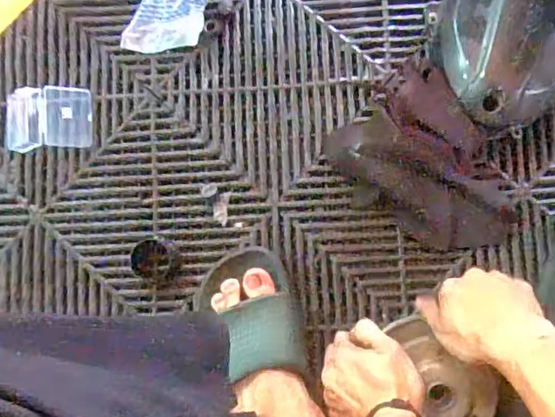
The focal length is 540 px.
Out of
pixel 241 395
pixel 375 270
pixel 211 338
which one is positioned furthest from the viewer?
pixel 375 270

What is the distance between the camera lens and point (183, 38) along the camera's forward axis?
639 mm

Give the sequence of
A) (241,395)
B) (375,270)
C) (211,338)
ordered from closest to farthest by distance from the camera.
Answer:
(211,338) < (241,395) < (375,270)

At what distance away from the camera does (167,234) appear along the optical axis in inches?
24.93

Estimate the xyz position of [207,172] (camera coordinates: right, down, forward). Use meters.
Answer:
(-0.083, -0.042, 0.642)

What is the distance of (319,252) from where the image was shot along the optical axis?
62.2cm

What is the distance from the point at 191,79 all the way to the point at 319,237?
0.247m

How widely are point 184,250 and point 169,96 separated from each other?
190 millimetres

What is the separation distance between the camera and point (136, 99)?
26.16 inches

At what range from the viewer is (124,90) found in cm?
66.8

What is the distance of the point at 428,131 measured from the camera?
23.87 inches

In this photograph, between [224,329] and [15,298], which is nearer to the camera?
[224,329]

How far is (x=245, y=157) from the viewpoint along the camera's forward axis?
2.116 feet

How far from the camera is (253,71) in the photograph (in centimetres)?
65.9

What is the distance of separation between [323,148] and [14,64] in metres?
0.394

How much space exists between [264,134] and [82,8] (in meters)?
0.281

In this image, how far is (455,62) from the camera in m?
0.563

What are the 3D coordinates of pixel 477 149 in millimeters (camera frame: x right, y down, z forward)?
(225, -66, 600)

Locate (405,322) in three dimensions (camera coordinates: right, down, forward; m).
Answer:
(0.140, 0.125, 0.589)

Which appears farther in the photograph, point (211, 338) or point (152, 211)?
point (152, 211)

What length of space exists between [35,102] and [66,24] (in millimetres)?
107

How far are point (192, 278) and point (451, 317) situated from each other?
29.2cm

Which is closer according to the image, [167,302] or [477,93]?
[477,93]
